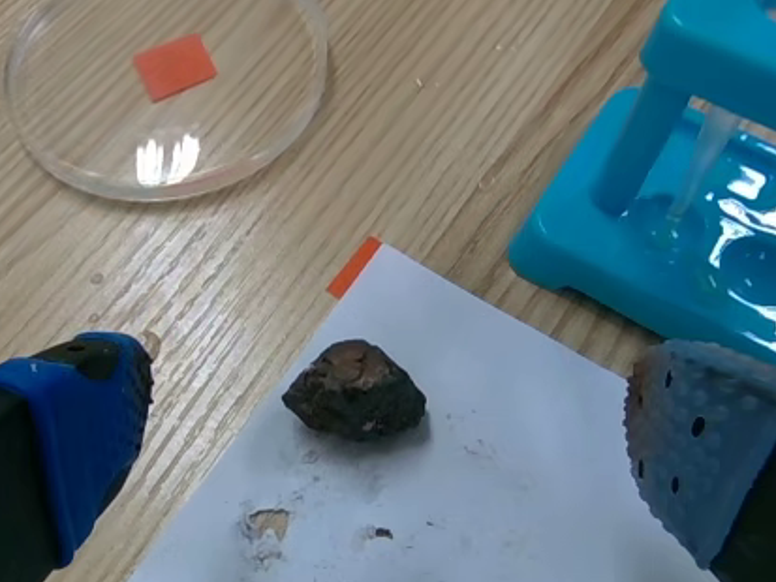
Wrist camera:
How wide does the hand have to open to take the small dark lumpy mineral at (350, 395) (inches)?
Answer:
~0.9 in.
